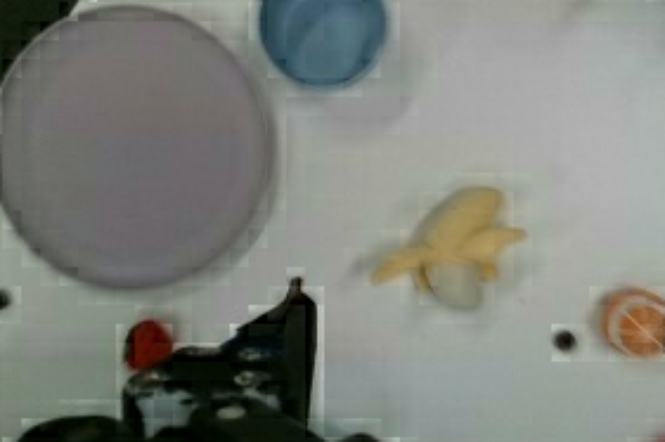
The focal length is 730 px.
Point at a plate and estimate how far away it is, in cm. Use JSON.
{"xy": [126, 145], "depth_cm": 60.3}
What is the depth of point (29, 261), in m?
0.61
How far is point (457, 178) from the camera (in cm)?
64.0
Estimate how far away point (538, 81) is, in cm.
64.3
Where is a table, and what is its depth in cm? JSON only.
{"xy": [543, 145], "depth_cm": 64.7}
